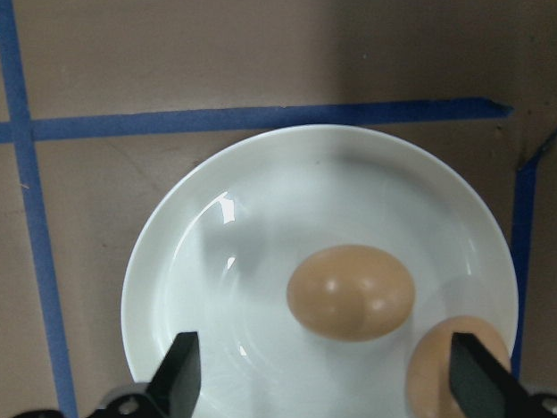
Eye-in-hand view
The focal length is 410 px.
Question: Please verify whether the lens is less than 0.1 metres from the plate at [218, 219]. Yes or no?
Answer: no

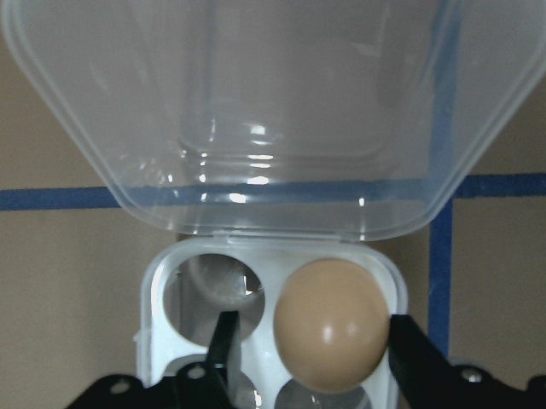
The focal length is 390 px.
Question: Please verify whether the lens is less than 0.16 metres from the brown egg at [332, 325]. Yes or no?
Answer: yes

